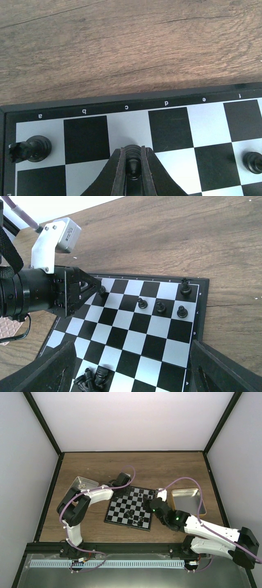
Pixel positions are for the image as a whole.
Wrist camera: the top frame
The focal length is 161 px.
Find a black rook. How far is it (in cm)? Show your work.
Position in the image: (30, 149)
Opposite edges: (10, 157), (51, 143)
Span in pixels = √((51 - 10)² + (157 - 143)²) = 43 px
Real span ≈ 2.6 cm
Distance from the camera = focal length × real span / span in pixels = 161 × 2.6 / 43 = 9.7 cm
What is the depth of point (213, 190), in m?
0.12
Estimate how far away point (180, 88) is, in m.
0.15
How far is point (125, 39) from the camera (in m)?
0.15
